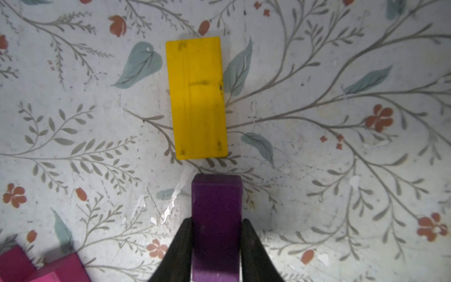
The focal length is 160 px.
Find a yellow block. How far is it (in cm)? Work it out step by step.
Pixel: (195, 67)
Edges: (171, 101), (223, 96)
Apparent size = sqrt((223 - 171)^2 + (101 - 96)^2) = 52 px
Actual size ≈ 2.8 cm
Distance from the camera = focal length * actual size / apparent size = 160 * 2.8 / 52 = 8.6 cm
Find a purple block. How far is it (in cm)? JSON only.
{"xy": [216, 192], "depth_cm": 8.7}
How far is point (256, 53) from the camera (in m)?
0.095
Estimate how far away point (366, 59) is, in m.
0.093
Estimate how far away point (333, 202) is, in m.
0.102
